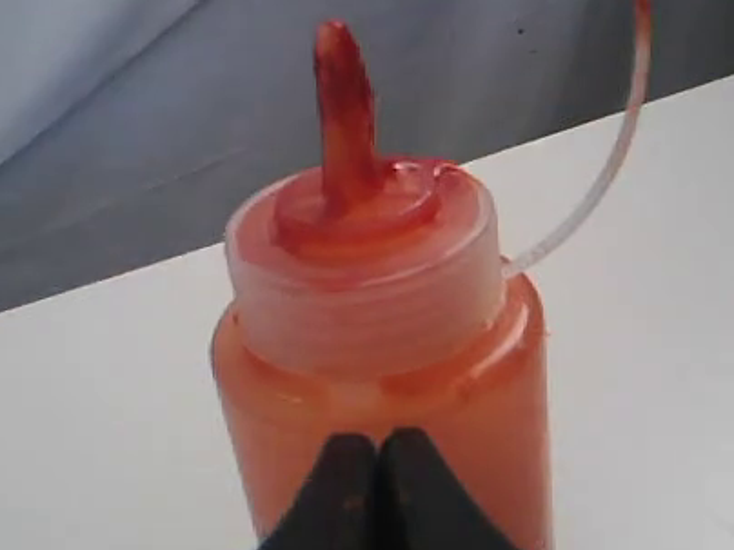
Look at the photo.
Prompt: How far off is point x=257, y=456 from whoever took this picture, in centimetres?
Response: It's 17.5 centimetres away.

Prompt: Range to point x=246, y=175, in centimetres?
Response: Its depth is about 103.2 centimetres.

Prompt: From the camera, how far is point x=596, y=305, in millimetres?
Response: Roughly 432 millimetres.

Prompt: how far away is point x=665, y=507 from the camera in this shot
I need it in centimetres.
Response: Roughly 31.9 centimetres from the viewpoint.

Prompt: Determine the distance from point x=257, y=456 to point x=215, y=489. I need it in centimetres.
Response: About 19.5 centimetres, straight-line.

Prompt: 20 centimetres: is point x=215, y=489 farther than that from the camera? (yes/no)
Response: yes

